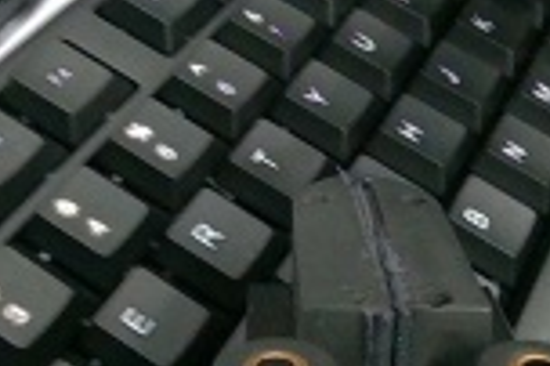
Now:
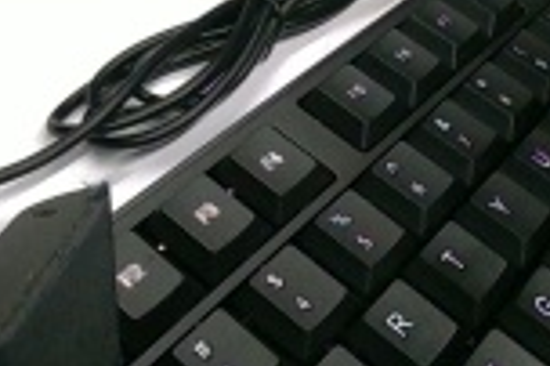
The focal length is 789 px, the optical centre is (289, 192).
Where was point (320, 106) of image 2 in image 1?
[119, 12]
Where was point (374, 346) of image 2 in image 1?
[180, 262]
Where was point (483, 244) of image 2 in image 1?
[299, 140]
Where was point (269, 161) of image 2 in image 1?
[58, 78]
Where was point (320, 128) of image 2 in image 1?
[119, 35]
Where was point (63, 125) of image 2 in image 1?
out of view
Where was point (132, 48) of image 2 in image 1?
out of view
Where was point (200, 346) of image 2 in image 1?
out of view
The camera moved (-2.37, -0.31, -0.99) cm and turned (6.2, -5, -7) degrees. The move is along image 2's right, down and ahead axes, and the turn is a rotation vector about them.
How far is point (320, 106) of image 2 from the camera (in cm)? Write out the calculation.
Same point in image 1: (119, 12)
Lens distortion: small
Without the rotation = (119, 12) rotated by (-6.2, 5, 7) degrees = (210, 87)
Disparity in x = 210 − 320 = -110 px
Pixels from centre = 210 − 289 = -79 px
Depth = (focal length × move right − pixels from centre × move ahead) ÷ disparity = (789 × (-2.37) − (-79) × (-0.99)) ÷ (-110) = (-1869.93 − 78.21) ÷ (-110) = -1948.14 ÷ (-110) = 17.7 cm
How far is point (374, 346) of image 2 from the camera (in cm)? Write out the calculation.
Same point in image 1: (180, 262)
Lens distortion: small
Without the rotation = (180, 262) rotated by (-6.2, 5, 7) degrees = (235, 338)
Disparity in x = 235 − 374 = -139 px
Pixels from centre = 235 − 289 = -54 px
Depth = (focal length × move right − pixels from centre × move ahead) ÷ disparity = (789 × (-2.37) − (-54) × (-0.99)) ÷ (-139) = (-1869.93 − 53.46) ÷ (-139) = -1923.39 ÷ (-139) = 13.8 cm
